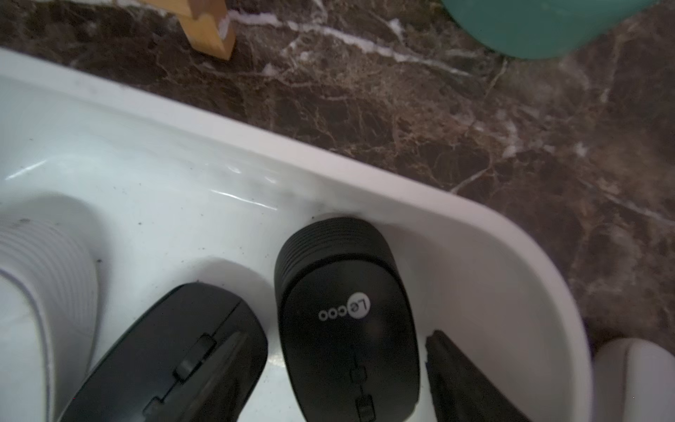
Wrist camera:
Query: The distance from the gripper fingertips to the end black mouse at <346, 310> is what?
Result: Approx. 1.5 cm
